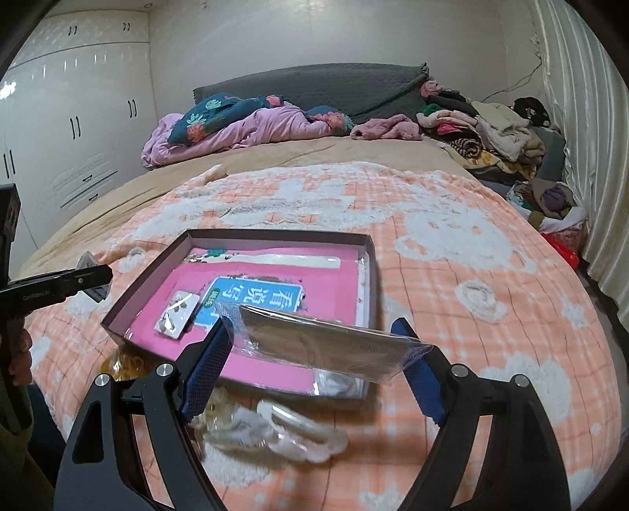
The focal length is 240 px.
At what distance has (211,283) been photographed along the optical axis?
12.08 inches

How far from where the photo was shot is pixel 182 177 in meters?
0.947

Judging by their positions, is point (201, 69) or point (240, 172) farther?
point (201, 69)

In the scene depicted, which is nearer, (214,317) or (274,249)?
(214,317)

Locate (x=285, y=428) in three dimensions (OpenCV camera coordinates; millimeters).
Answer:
(-20, 128, 149)

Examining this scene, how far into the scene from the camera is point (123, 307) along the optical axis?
23.9 centimetres

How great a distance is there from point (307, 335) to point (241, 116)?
5.377 ft

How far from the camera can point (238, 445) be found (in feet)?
0.413

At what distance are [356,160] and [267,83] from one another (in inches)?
61.28

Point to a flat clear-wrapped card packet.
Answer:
[326,339]

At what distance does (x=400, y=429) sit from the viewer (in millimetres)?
149

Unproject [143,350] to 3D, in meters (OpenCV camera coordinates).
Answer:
(-0.165, 0.090, 0.181)

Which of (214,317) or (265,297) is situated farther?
(265,297)

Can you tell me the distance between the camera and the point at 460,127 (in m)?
1.145

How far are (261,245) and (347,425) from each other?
278 millimetres

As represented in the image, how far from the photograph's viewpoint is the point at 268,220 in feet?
1.493

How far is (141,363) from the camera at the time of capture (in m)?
0.194

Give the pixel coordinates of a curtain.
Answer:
(581,118)

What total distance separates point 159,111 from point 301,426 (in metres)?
3.252
